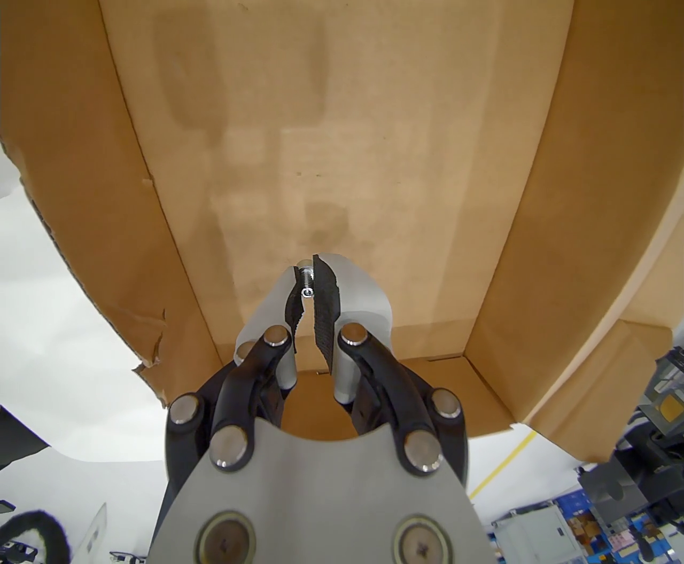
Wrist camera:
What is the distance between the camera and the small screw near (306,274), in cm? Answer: 12.7 cm
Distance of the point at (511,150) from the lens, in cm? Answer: 13.1 cm
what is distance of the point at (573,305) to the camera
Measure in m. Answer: 0.127 m
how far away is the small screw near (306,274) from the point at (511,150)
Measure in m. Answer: 0.128 m
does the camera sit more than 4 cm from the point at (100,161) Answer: yep
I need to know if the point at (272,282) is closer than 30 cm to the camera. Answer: yep
